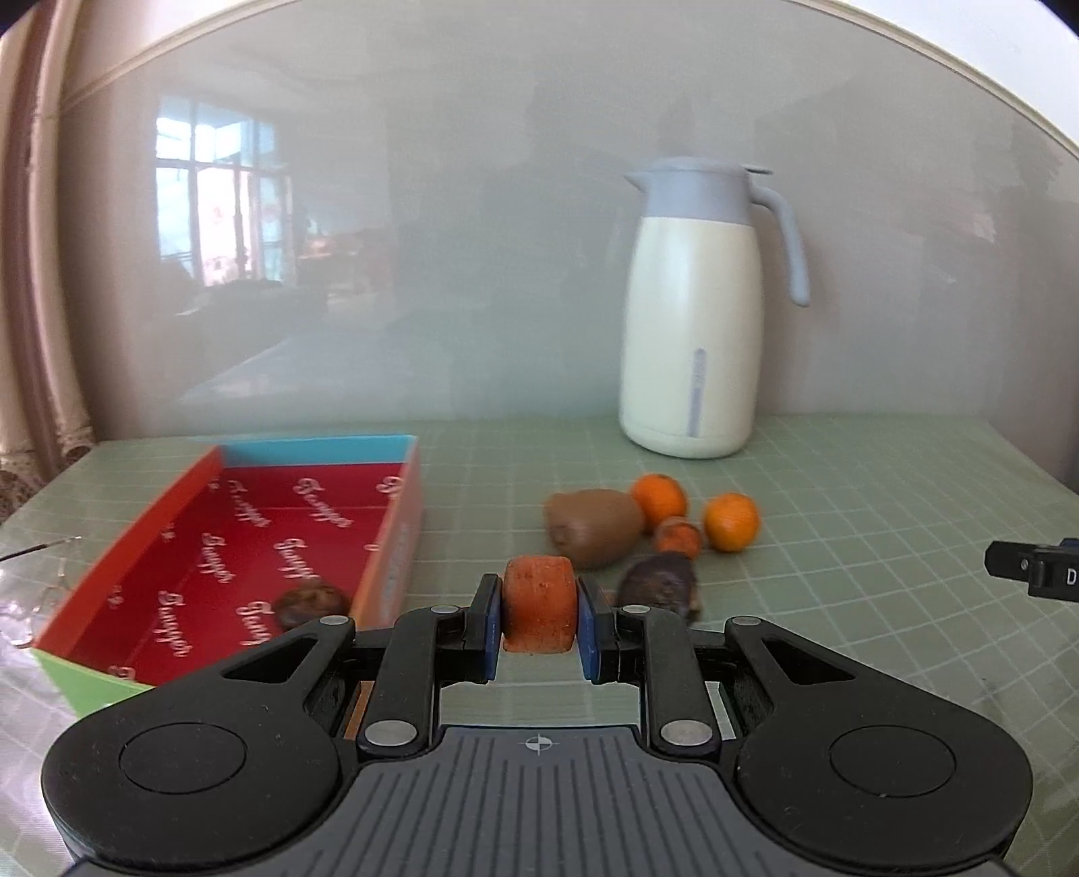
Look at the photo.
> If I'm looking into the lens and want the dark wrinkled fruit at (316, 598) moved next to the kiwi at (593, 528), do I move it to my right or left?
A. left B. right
A
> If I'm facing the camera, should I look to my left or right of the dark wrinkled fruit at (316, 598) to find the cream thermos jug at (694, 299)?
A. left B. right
A
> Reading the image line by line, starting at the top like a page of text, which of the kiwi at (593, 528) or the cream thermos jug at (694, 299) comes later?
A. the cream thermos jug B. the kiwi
B
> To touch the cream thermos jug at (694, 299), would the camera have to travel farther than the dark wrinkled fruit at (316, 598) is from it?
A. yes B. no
A
